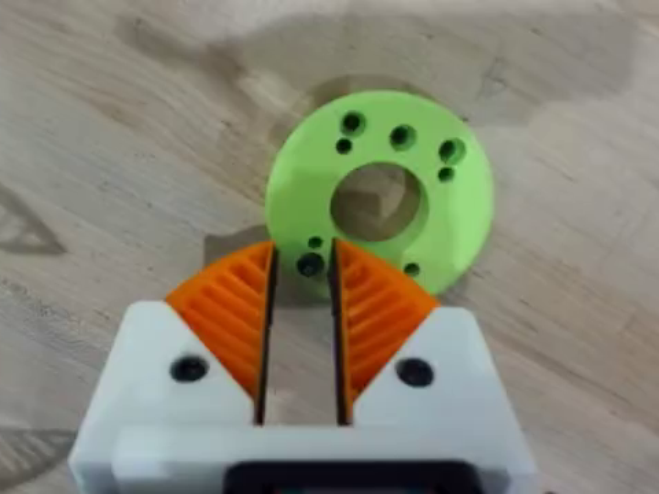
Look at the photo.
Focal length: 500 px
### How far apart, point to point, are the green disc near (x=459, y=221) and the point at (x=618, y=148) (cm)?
roughly 7.4 centimetres

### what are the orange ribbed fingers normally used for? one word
Gripping

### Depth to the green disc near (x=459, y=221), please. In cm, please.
roughly 20.0 centimetres

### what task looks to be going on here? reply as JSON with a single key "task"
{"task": "reaching for the green ring, apparently to grasp it"}

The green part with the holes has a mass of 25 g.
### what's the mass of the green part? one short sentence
The green part has a mass of 25 g.

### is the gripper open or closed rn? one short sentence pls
The gripper is open, with a gap between its fingers.

